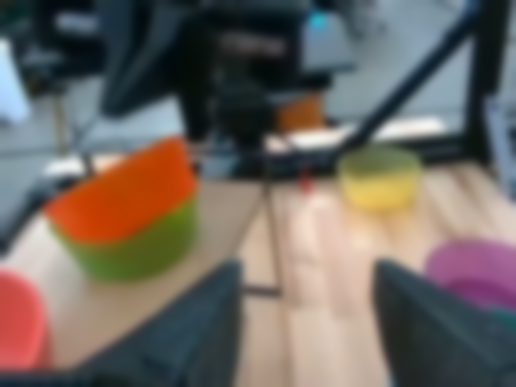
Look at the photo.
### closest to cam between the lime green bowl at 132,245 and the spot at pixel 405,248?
lime green bowl at 132,245

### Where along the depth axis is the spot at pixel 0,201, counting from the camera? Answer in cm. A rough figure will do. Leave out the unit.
264

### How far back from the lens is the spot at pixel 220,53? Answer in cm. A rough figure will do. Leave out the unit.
29

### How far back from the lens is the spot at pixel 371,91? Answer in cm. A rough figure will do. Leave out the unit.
317

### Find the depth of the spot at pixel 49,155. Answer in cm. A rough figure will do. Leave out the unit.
310

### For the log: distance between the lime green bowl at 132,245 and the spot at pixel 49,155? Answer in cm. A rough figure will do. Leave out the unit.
309

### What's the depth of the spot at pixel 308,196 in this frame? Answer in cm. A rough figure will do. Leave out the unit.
69

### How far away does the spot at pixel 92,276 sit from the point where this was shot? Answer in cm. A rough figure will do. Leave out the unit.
35

